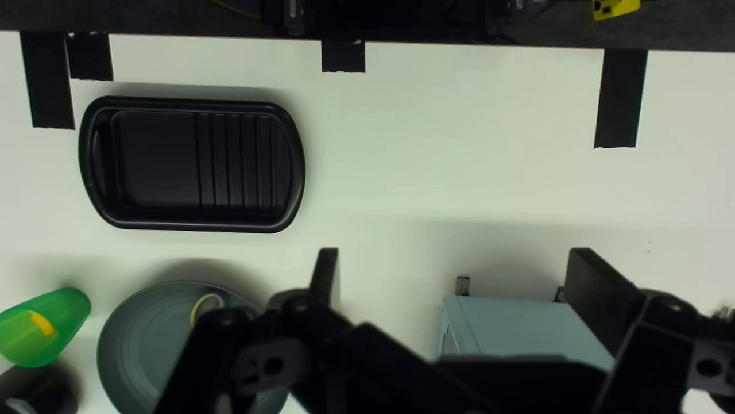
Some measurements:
**how wide the black baking tray is? Answer in cm. No need to be exact. Number only.**
15

**Which of the grey pan and the green cup is the camera farther from?**
grey pan

**How long do you think the black baking tray is? Answer in cm. No need to be exact. Number only.**
25

**What's the distance to the black baking tray from the camera position? Answer in cm. No need to be exact. Number only.**
51

